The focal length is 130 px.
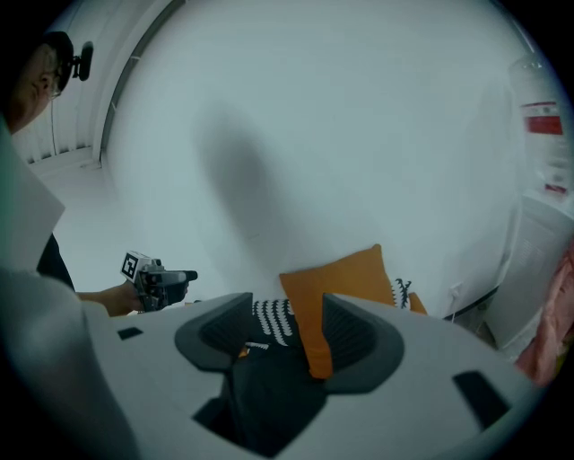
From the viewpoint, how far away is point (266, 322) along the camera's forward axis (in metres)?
0.64

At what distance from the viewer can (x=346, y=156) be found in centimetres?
34.0

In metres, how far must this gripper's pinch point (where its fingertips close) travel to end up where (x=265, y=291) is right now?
0.60

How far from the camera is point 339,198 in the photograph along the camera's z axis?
0.39 meters

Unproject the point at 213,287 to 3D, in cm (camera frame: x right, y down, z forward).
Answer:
(-47.3, 38.4, 77.7)

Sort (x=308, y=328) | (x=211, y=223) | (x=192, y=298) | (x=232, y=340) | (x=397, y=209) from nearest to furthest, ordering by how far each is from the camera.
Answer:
1. (x=232, y=340)
2. (x=397, y=209)
3. (x=308, y=328)
4. (x=211, y=223)
5. (x=192, y=298)

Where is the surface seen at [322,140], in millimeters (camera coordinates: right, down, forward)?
(102, -251, 340)

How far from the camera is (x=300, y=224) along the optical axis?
0.46 meters

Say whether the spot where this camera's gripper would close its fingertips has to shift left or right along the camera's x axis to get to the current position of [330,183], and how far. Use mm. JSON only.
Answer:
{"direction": "right", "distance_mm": 137}

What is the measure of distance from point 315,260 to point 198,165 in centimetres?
60.8

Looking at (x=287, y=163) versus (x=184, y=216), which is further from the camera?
(x=184, y=216)

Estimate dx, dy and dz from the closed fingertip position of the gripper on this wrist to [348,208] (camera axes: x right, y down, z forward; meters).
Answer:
(0.197, -0.114, 0.288)

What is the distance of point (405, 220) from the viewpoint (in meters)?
0.35

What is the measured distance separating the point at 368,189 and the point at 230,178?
468 mm

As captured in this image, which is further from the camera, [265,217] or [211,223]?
[211,223]

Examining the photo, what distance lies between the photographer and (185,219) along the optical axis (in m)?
0.62

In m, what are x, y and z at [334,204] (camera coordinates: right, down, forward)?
(0.149, -0.075, 0.401)

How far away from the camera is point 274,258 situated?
1.785 ft

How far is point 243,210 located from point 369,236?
460 mm

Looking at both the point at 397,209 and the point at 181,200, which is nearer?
the point at 397,209

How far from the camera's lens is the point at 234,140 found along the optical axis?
40.4cm

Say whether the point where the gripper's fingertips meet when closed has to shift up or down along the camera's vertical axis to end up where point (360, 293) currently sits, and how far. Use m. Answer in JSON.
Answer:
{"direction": "down", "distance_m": 0.147}

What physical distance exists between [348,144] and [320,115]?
0.11m

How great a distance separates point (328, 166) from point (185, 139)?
1.997 feet

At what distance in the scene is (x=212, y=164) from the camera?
46.1 cm

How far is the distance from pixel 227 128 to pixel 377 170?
508 mm

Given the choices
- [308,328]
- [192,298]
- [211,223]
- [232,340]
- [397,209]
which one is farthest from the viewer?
[192,298]
